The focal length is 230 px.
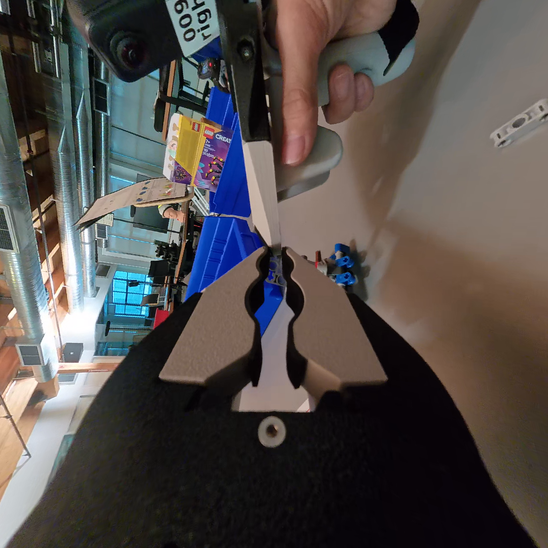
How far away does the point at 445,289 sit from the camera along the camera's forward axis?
14.3 centimetres

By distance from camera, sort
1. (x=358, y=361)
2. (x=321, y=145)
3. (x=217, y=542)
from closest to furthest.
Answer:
(x=217, y=542), (x=358, y=361), (x=321, y=145)

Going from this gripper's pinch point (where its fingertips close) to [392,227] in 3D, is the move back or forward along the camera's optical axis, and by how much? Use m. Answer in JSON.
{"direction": "forward", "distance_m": 0.031}

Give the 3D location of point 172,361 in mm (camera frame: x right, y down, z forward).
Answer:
(-30, 26, 69)

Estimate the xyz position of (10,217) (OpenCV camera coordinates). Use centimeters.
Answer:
(-318.4, -68.0, 277.4)

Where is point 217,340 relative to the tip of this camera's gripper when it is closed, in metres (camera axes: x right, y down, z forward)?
(-0.018, 0.036, -0.077)

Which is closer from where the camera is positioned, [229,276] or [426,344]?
[229,276]

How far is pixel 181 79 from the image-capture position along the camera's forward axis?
7.910 feet

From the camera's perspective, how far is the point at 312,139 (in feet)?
0.417

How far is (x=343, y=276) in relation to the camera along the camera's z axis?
19.0 centimetres

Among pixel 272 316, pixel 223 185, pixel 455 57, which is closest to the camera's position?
pixel 455 57

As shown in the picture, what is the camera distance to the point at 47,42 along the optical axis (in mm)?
3429

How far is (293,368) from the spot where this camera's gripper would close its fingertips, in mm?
89

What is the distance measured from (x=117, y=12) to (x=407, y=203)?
8.42 inches

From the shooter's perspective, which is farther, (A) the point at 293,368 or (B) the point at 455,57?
(B) the point at 455,57

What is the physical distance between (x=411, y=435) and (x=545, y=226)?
0.127 meters

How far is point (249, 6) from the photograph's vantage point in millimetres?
106

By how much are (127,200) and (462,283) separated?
112.8cm

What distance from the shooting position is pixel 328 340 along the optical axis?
7.6cm

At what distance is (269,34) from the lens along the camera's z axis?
4.89 inches

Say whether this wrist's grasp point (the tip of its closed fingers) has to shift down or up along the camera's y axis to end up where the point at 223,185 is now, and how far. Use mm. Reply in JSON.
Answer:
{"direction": "up", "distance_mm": 189}

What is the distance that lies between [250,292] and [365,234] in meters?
0.151

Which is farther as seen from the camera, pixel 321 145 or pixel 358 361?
pixel 321 145

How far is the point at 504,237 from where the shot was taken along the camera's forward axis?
4.79 inches

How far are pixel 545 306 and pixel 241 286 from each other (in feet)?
0.455

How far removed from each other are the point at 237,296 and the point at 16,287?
16.755 ft

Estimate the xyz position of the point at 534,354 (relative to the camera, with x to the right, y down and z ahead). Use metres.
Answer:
(0.120, 0.037, 0.106)
